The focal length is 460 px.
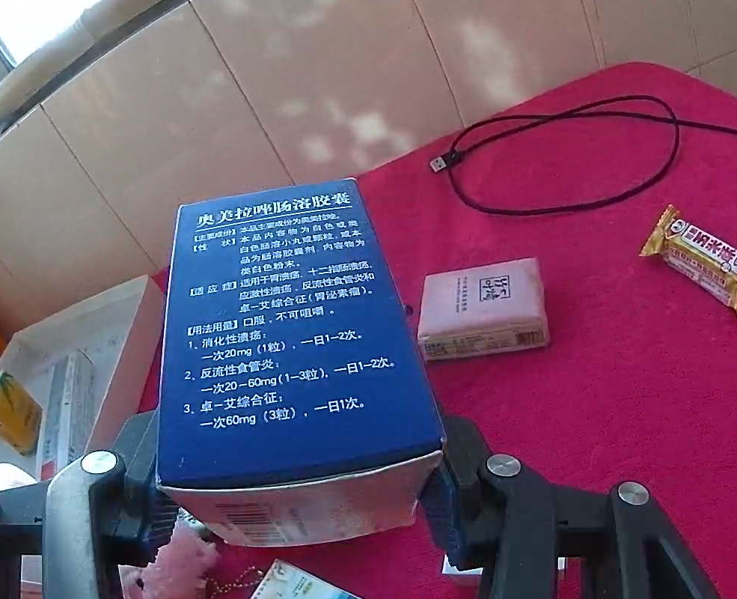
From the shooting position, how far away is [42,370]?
45.3 centimetres

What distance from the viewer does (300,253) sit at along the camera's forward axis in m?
0.105

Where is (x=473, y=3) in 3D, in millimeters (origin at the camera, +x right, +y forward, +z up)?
(119, 394, 296)

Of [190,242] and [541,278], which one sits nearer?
[190,242]

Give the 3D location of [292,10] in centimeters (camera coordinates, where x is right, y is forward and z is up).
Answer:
(-6.4, 37.3, 27.4)

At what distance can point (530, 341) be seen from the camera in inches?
9.75

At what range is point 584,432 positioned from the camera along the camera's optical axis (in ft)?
0.675

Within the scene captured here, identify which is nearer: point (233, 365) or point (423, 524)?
point (233, 365)

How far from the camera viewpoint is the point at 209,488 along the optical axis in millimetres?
70

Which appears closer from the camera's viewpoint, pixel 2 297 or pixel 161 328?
pixel 161 328

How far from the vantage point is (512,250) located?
316mm

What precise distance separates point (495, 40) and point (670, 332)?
0.354 metres

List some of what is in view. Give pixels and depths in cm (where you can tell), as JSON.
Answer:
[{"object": "pink plush keychain", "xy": [174, 575], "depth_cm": 19.1}, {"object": "pink box", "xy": [485, 309], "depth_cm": 25.2}, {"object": "yellow snack bar", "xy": [705, 260]}, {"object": "blue medicine box", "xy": [290, 332], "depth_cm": 9.0}, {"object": "black USB cable", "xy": [544, 204]}]

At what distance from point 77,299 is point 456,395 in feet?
1.663

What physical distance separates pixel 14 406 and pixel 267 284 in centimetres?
39.7

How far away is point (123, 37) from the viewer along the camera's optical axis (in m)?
0.376

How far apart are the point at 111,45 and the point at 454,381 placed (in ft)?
1.490

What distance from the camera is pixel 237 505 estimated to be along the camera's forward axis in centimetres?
7.6
